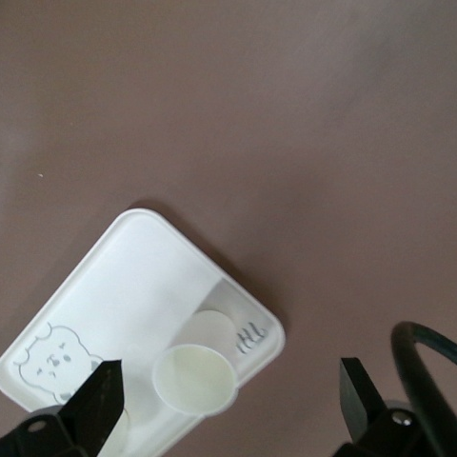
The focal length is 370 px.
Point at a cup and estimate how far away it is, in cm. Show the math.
Location: (194, 380)
Opposite edges: (195, 314), (195, 414)
Span in pixels = 414 - 314 = 100 px
Real span: about 9.5 cm
Distance from the camera = focal length * real span / span in pixels = 370 * 9.5 / 100 = 35.1 cm
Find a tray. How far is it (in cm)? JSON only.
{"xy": [121, 307], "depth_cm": 40.5}
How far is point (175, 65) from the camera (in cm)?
33.4
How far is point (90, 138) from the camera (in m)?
0.357
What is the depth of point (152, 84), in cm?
33.9
